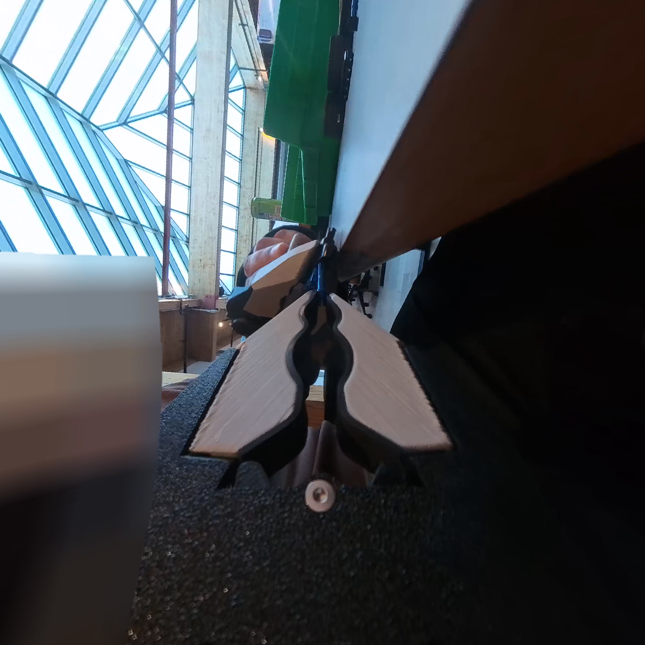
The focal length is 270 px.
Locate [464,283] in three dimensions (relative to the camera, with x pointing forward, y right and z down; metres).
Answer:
(0.260, 0.136, -0.037)

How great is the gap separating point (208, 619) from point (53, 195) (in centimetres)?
655.1

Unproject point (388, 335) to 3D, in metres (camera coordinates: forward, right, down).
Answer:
(0.102, 0.025, 0.005)

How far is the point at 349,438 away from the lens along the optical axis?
0.072m

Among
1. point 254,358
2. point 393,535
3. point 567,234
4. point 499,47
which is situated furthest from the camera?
point 567,234

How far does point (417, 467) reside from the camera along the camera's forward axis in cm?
6.1

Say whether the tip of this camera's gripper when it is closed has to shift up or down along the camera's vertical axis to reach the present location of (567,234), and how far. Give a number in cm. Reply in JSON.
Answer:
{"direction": "up", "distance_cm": 5.2}

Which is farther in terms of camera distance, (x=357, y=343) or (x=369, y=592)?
(x=357, y=343)

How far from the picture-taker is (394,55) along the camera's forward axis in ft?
0.176

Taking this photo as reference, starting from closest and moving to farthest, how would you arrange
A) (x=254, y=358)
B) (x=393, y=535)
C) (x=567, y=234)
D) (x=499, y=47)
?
(x=499, y=47) < (x=393, y=535) < (x=254, y=358) < (x=567, y=234)

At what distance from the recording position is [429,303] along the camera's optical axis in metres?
0.295

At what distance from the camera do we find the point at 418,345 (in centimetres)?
28.9

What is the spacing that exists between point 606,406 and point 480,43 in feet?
0.757

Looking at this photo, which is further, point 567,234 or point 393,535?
point 567,234

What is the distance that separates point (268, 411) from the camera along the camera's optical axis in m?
0.072

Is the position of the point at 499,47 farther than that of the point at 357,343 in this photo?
No

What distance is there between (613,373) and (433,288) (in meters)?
0.157

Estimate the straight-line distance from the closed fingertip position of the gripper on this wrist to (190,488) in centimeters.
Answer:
11.2

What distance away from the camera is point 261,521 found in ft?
0.157

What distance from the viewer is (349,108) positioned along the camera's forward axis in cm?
22.0

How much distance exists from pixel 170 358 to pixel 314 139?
5.431 m

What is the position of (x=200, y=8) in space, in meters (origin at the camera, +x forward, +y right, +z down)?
(4.674, -2.109, -5.417)

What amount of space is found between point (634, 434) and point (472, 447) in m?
0.174

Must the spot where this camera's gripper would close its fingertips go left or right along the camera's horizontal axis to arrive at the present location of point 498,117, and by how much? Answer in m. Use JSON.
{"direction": "right", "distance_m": 0.022}

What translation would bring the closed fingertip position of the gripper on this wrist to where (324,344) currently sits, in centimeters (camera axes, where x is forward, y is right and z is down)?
(10.0, 0.2, 3.4)

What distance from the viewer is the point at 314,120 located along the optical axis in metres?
0.366

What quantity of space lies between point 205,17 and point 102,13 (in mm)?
1715
